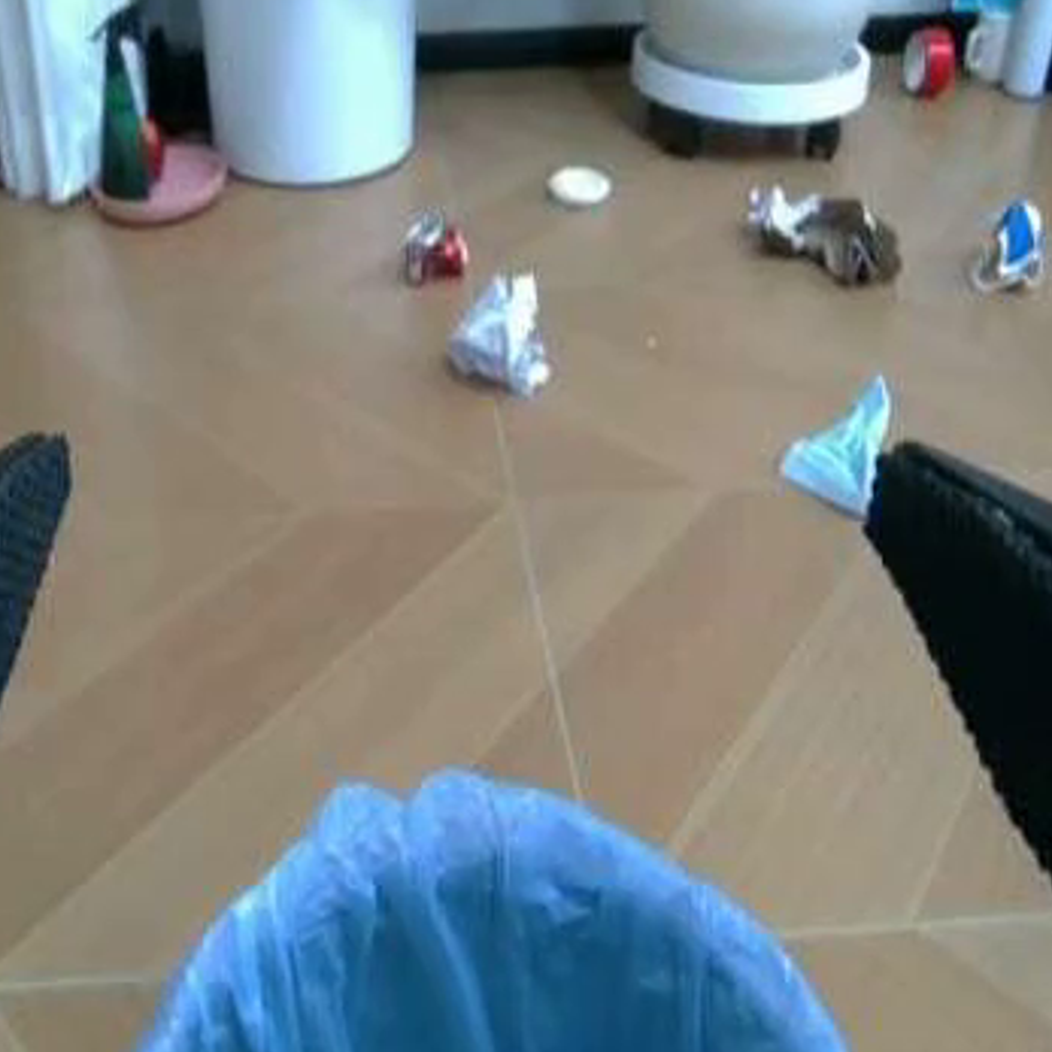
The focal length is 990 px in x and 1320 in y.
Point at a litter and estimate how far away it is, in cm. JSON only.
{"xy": [495, 344], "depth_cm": 111.1}
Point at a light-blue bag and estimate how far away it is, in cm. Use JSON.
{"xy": [468, 941], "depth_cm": 38.2}
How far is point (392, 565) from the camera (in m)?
0.918
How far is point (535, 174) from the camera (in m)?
1.630
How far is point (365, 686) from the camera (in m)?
0.812
